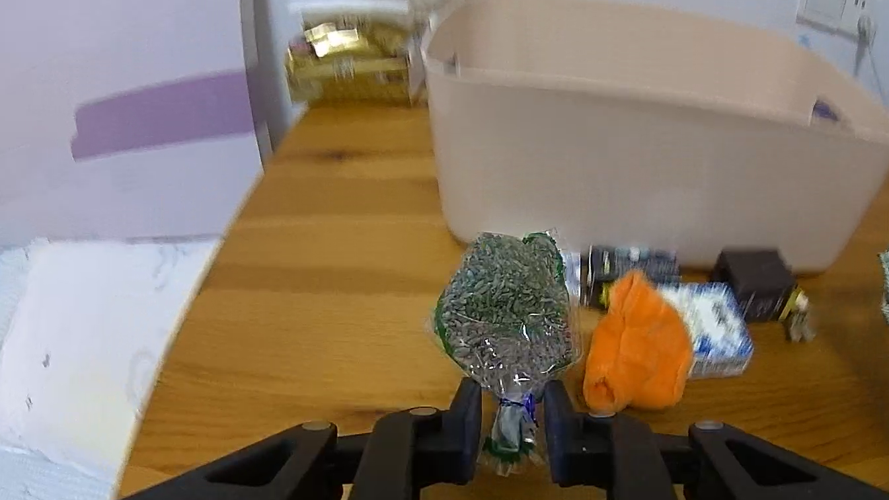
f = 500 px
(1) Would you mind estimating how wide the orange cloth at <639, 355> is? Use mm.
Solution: 47 millimeters
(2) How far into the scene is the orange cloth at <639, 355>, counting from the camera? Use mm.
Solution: 212 millimeters
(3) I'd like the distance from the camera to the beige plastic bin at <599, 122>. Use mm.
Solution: 220 millimeters
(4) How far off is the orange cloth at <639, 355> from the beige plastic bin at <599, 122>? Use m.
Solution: 0.107 meters
